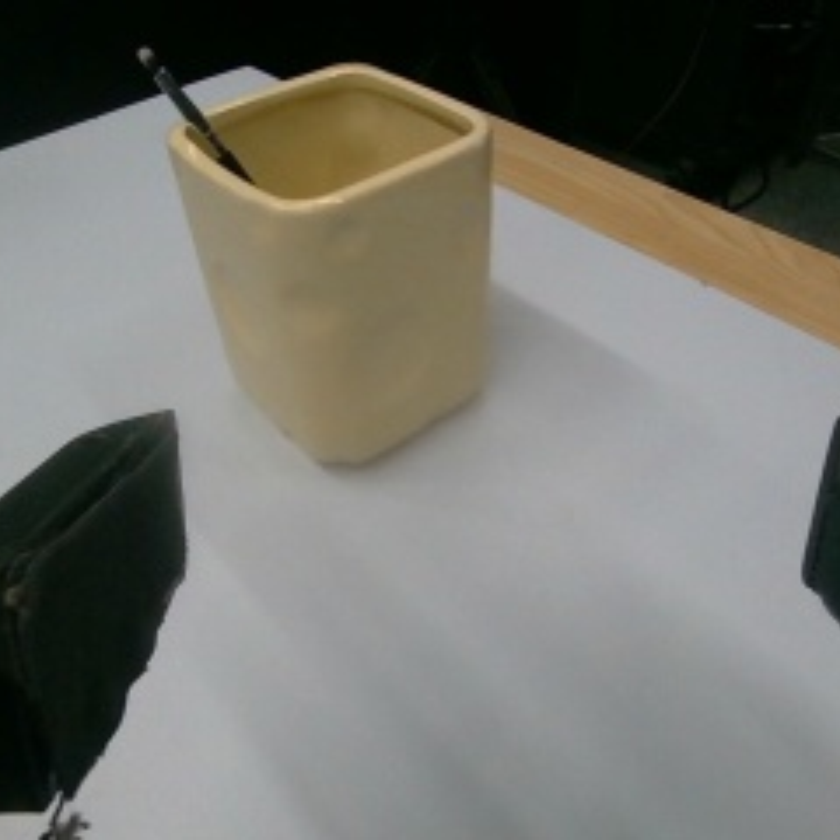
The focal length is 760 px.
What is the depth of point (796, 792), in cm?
19.6
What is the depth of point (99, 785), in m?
0.206
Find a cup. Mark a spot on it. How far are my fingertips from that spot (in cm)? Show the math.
Where the fingertips would meet: pixel (478, 463), depth ≈ 11.2 cm
Cup: pixel (344, 239), depth ≈ 21.1 cm
Ahead = object depth − fingertip depth = 21.1 − 11.2 = 9.9 cm
Right of the fingertips ≈ -2.9 cm
Down from the fingertips ≈ -5.6 cm
Straight-line distance = √(ahead² + right² + down²) = √(9.9² + (-2.9)² + (-5.6)²) = 11.7 cm
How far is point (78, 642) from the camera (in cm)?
7.0
